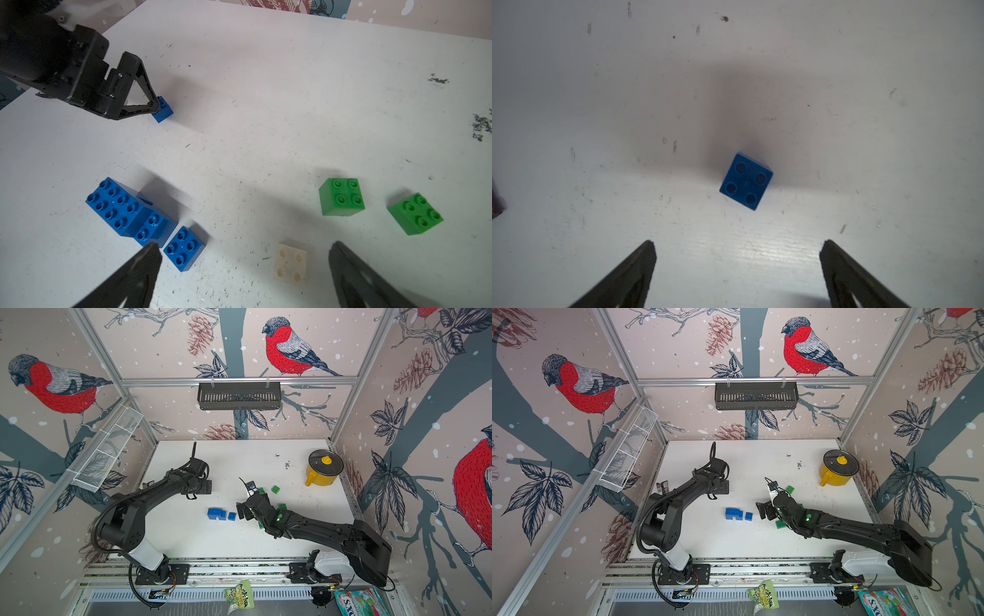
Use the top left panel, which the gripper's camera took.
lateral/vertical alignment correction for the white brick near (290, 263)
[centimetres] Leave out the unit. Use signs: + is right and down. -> 4.6, 8.5
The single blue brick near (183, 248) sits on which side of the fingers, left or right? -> left
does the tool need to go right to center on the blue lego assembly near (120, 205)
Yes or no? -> No.
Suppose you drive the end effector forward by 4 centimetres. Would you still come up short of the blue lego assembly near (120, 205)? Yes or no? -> Yes.
